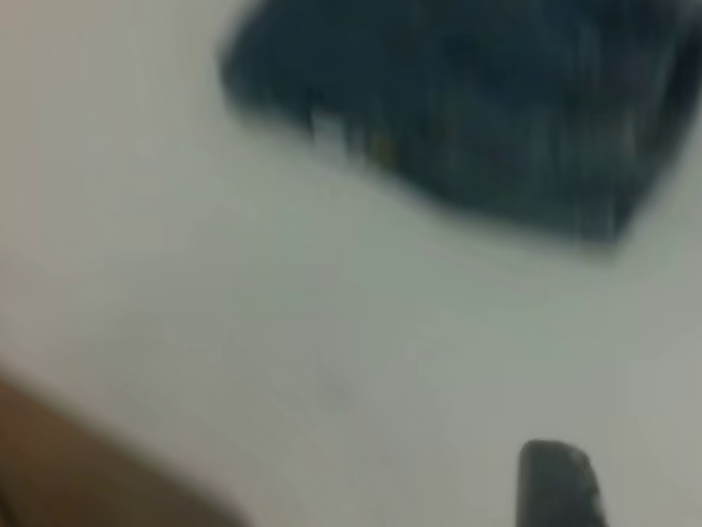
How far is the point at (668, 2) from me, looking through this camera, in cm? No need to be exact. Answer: around 54 cm
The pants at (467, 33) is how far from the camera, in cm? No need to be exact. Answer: around 55 cm
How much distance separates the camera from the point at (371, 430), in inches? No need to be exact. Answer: around 21 in
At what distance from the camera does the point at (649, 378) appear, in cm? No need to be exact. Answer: around 53 cm
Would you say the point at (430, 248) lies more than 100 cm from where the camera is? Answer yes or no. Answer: no
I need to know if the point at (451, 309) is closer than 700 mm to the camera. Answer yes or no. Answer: yes
